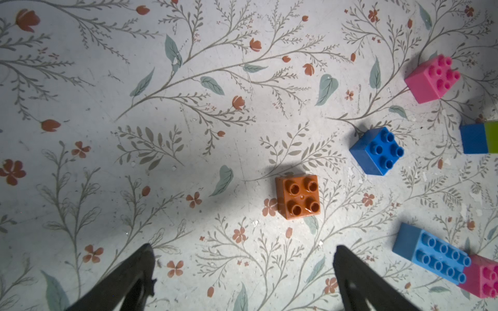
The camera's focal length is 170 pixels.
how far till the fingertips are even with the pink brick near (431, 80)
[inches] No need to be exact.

5 inches

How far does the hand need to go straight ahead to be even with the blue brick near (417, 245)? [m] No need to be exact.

0.05 metres

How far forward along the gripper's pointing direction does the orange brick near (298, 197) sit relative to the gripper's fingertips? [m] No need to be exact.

0.05 metres

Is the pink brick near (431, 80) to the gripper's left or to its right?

Right

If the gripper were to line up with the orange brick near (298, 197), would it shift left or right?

Right

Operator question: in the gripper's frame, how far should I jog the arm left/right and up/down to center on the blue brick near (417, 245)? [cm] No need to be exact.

Right by 16 centimetres, then down by 6 centimetres

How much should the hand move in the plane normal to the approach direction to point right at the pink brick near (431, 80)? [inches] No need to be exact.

Right by 7 inches, then up by 3 inches

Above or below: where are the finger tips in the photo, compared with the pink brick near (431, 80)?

Below

